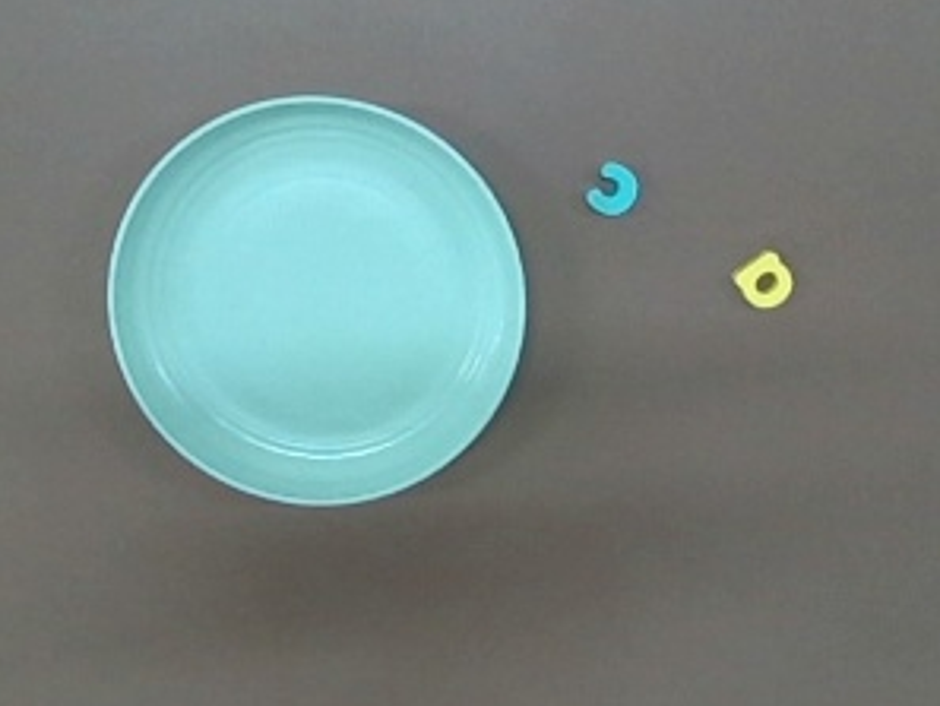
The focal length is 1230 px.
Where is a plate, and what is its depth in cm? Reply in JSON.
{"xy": [311, 280], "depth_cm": 59.8}
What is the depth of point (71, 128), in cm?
58.7
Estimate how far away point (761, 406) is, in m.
0.62
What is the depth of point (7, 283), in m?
0.60
